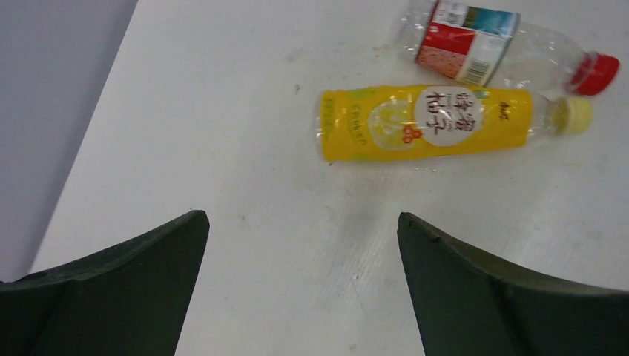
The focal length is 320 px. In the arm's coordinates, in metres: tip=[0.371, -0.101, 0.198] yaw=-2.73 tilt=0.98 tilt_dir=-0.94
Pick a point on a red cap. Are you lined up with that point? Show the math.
Red cap: at (599, 67)
Where the gripper would land if lowered straight down: (366, 209)
Gap right in the image ≈ 0.189 m
Gap up in the image ≈ 0.116 m
Image right, in the arm's axes = (cos(yaw), sin(yaw)) = (cos(-2.73), sin(-2.73)) = (-0.916, -0.400)
Image up, in the arm's axes = (-sin(yaw), cos(yaw)) = (0.400, -0.916)
Move = gap right × image right + gap up × image up = 0.189 × (-0.916, -0.400) + 0.116 × (0.400, -0.916) = (-0.127, -0.182) m
Target = tip + move = (0.371, -0.101) + (-0.127, -0.182) = (0.244, -0.283) m
Length of the move = √((-0.127)² + (-0.182)²) = 0.222 m
Lined up (within 0.02 m)? 0.222 ≥ 0.02, so no
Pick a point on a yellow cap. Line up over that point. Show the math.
Yellow cap: at (572, 113)
Where the gripper would land if lowered straight down: (366, 209)
Gap right in the image ≈ 0.166 m
Gap up in the image ≈ 0.078 m
Image right, in the arm's axes = (cos(yaw), sin(yaw)) = (cos(-2.73), sin(-2.73)) = (-0.916, -0.400)
Image up, in the arm's axes = (-sin(yaw), cos(yaw)) = (0.400, -0.916)
Move = gap right × image right + gap up × image up = 0.166 × (-0.916, -0.400) + 0.078 × (0.400, -0.916) = (-0.121, -0.138) m
Target = tip + move = (0.371, -0.101) + (-0.121, -0.138) = (0.250, -0.239) m
Length of the move = √((-0.121)² + (-0.138)²) = 0.184 m
Lined up to begin with (within 0.02 m)? 0.184 ≥ 0.02, so no
